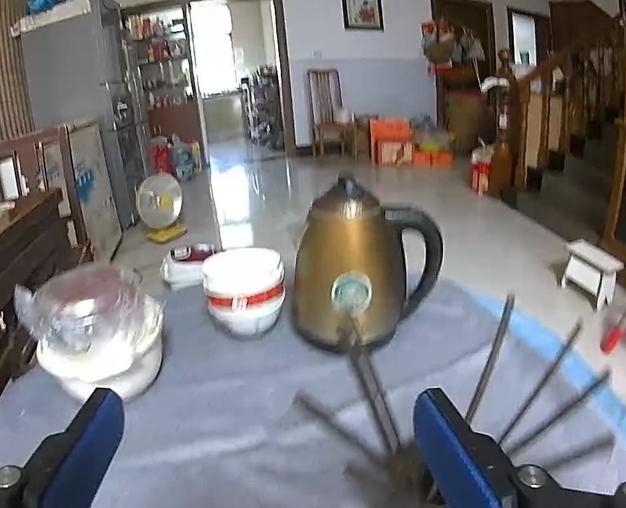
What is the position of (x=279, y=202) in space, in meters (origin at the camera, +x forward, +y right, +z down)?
(3.153, -0.259, -0.401)

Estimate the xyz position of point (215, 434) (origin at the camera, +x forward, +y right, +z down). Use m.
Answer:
(0.426, -0.109, 0.208)

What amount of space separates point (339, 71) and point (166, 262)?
11.338 feet

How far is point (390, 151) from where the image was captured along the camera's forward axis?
13.669ft

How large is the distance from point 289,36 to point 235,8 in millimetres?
717

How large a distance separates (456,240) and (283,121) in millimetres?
2811

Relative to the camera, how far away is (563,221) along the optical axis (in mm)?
2392

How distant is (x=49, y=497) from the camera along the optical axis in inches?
2.23

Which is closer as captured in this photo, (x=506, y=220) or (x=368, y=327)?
(x=368, y=327)

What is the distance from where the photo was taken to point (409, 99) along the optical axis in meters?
4.628

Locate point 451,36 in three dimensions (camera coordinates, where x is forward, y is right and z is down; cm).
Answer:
(435.2, 178.1, -269.7)

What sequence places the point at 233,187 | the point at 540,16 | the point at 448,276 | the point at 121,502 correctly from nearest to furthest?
the point at 121,502 < the point at 448,276 < the point at 233,187 < the point at 540,16

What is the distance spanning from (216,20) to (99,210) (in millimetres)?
3081

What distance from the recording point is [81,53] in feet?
7.213

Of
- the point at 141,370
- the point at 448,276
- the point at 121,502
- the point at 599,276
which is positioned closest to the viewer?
the point at 121,502

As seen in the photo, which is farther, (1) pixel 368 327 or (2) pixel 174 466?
(1) pixel 368 327

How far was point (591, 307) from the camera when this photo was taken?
1661mm

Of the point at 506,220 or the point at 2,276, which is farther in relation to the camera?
the point at 506,220

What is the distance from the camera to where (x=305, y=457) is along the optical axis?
397mm

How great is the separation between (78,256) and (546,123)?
10.830 ft

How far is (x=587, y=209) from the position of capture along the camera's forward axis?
7.584ft

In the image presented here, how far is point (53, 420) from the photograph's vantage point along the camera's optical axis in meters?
0.425

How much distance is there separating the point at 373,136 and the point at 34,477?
4.371 m
